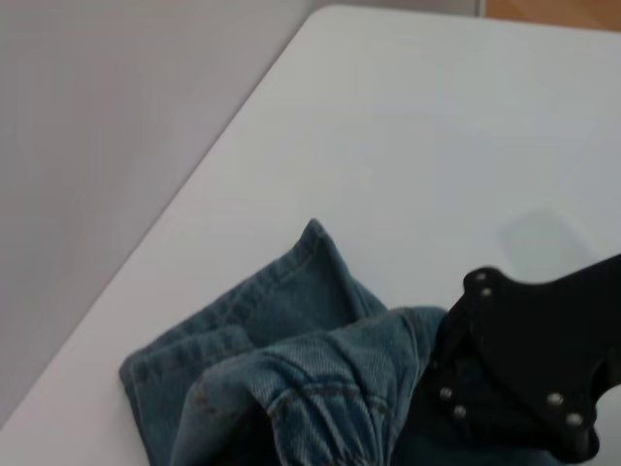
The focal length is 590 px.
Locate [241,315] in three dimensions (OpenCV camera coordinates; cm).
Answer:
(-4.4, 5.6, 41.6)

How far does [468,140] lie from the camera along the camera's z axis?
1.605 ft

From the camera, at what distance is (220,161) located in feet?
1.75

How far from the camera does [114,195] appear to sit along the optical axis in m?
0.45

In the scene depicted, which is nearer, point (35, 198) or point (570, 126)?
point (35, 198)

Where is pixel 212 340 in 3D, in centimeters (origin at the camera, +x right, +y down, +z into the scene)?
(-6.2, 7.1, 40.2)

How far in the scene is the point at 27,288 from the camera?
40.5 centimetres

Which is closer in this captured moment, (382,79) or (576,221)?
(576,221)

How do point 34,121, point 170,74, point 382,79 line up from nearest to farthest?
point 34,121 → point 170,74 → point 382,79

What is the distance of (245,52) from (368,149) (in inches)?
6.17

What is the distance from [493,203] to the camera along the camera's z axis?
1.462 ft

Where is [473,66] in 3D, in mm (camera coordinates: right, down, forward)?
(154, -154, 542)

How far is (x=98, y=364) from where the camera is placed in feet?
1.41

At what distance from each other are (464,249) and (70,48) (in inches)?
11.79

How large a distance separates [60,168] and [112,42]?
3.74 inches

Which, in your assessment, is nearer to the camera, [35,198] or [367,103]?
[35,198]

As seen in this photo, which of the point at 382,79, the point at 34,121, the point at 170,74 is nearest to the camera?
the point at 34,121

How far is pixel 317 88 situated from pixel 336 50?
0.06 m

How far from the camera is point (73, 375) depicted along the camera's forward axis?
16.94 inches

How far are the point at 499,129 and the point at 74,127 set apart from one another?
0.33 metres

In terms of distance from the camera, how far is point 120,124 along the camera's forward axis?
1.446 ft

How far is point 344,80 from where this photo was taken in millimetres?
568

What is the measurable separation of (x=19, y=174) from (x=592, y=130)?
41.8cm
